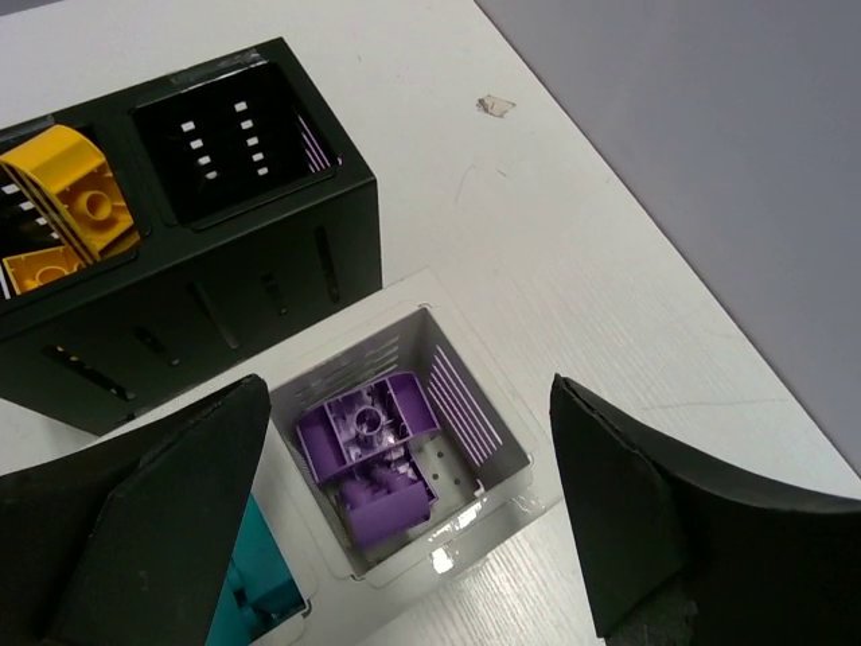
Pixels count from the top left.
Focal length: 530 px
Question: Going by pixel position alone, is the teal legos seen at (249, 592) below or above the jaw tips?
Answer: Below

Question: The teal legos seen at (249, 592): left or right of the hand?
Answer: Left

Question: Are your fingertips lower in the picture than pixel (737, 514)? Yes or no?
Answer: No

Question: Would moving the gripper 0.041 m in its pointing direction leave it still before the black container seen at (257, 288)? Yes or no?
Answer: Yes

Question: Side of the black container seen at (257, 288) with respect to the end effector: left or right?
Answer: Left

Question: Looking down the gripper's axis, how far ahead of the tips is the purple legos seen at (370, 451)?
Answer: 0.027 m

